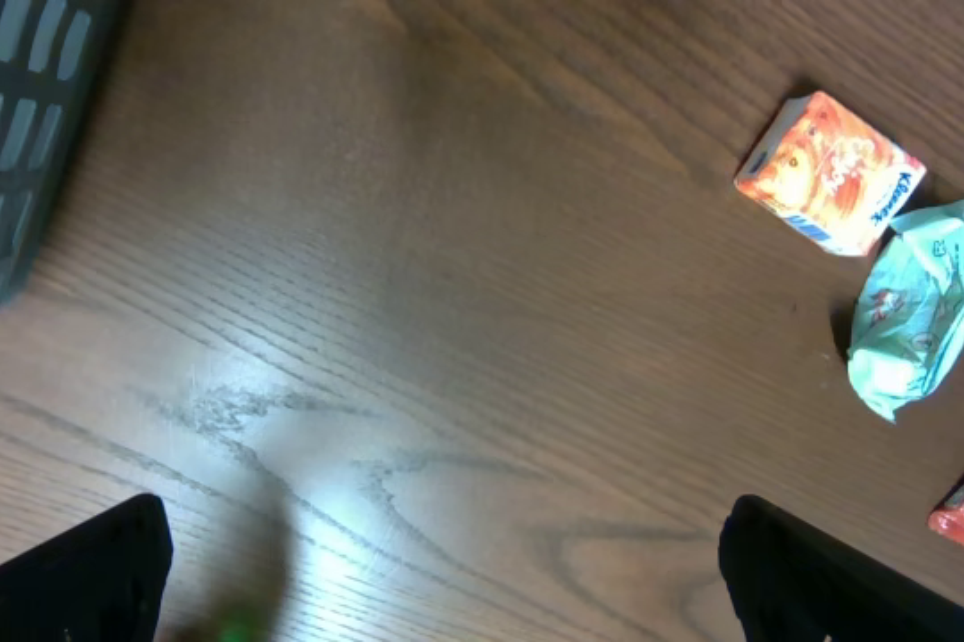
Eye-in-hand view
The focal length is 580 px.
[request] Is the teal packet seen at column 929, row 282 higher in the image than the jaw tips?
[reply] Yes.
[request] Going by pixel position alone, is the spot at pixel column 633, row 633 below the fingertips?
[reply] Yes.
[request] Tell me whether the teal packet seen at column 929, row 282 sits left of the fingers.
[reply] no
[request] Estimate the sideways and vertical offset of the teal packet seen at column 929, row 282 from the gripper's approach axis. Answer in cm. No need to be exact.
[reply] Move the gripper 26 cm to the right and 4 cm down.
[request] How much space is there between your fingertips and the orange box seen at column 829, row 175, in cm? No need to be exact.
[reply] Around 28 cm, I'd say.
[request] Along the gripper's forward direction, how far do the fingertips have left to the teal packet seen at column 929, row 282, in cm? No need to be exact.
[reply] About 21 cm.
